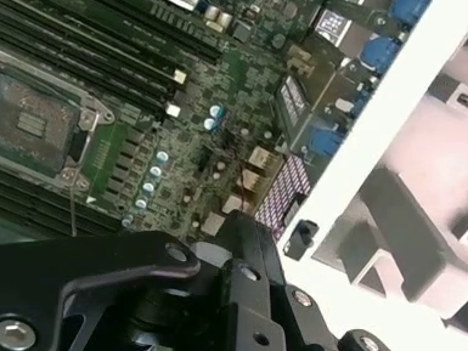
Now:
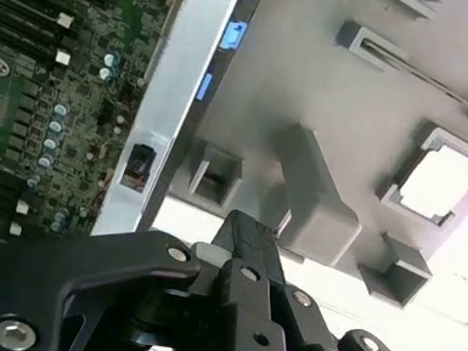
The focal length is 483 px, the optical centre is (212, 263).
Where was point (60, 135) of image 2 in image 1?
[157, 178]
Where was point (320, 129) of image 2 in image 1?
[406, 172]
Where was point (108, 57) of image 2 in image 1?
[214, 108]
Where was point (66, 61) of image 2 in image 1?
[176, 113]
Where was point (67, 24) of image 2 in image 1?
[181, 81]
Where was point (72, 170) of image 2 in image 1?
[165, 210]
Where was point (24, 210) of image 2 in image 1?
hidden
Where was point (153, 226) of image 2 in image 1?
hidden
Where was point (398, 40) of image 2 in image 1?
out of view
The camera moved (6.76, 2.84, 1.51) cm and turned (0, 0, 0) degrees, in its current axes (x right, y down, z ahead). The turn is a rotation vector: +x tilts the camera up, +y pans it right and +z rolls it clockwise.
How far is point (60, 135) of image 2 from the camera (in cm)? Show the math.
Match in image 1: (157, 178)
Lens distortion: small
With the camera's turn undone = (157, 178) rotated by (0, 0, 0) degrees = (157, 178)
Parallax in x = 157 − 60 = 97 px
Pixels from centre = 157 − 212 = -55 px
Depth = (focal length × move right − pixels from centre × move ahead) / parallax = (483 × 6.76 − (-55) × 1.51) / 97 = (3265.08 − (-83.05)) / 97 = 3348.13 / 97 = 34.5 cm
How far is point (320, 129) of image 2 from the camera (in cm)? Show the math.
Match in image 1: (406, 172)
Lens distortion: small
With the camera's turn undone = (406, 172) rotated by (0, 0, 0) degrees = (406, 172)
Parallax in x = 406 − 320 = 86 px
Pixels from centre = 406 − 212 = 194 px
Depth = (focal length × move right − pixels from centre × move ahead) / parallax = (483 × 6.76 − 194 × 1.51) / 86 = (3265.08 − 292.94) / 86 = 2972.14 / 86 = 34.6 cm
